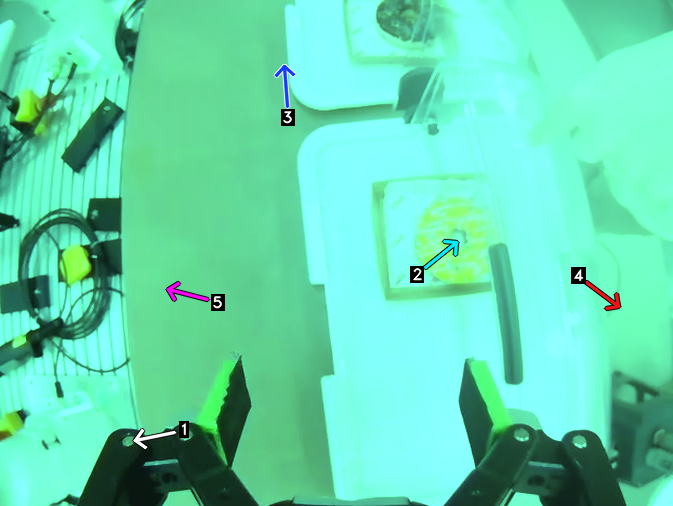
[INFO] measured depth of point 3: 489mm
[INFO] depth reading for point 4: 1265mm
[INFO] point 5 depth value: 449mm
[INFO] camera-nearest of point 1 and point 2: point 1
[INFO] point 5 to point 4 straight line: 1562mm
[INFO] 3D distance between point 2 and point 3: 322mm
